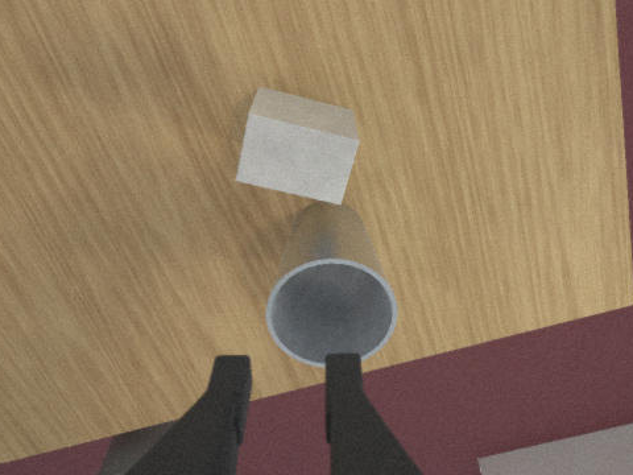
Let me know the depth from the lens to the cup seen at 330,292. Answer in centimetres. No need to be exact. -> 41 cm.
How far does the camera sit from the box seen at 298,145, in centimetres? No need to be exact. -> 33 cm.
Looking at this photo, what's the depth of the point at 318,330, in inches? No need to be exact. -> 15 in.
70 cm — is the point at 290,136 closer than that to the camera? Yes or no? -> Yes.
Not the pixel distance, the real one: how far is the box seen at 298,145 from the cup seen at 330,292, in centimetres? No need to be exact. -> 12 cm.
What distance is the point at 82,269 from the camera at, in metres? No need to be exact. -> 0.45 m.
